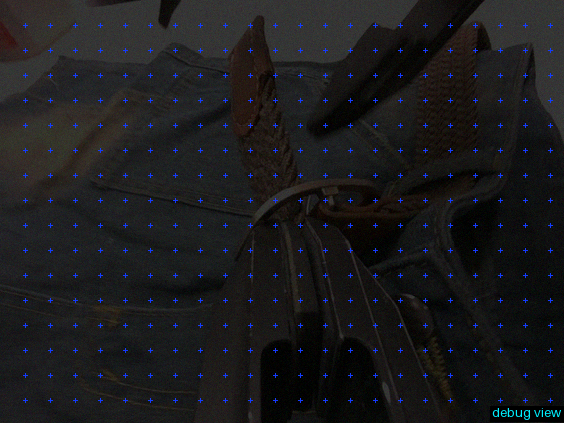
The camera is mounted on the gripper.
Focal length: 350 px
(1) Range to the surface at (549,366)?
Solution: Approximately 117 millimeters.
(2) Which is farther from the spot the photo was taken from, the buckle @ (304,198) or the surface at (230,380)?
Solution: The buckle @ (304,198).
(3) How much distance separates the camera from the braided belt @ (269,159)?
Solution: Approximately 112 millimeters.
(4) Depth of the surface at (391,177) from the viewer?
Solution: Approximately 198 millimeters.
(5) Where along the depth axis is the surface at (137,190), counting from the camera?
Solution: Approximately 239 millimeters.
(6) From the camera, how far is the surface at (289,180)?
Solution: Approximately 106 millimeters.
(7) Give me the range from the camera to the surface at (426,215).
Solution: Approximately 111 millimeters.
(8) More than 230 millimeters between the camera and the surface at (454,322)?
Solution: No.
